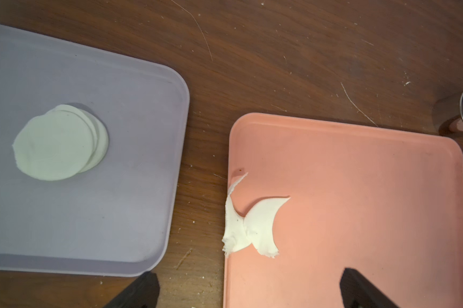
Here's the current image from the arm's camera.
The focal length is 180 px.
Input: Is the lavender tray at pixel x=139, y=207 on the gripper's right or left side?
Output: left
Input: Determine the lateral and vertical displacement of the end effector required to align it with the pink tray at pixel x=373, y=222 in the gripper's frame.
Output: 7.8 inches to the right, then 3.8 inches down
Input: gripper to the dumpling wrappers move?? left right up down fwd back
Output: 7.5 inches to the left, then 1.1 inches up, then 4.6 inches forward
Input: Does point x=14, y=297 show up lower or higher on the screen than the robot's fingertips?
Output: lower
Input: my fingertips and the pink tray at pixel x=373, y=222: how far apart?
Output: 10.4 inches
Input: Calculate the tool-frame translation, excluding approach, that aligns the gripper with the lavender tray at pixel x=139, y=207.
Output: 4.5 inches to the left, then 1.5 inches down
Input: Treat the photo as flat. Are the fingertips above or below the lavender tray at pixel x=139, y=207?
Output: below
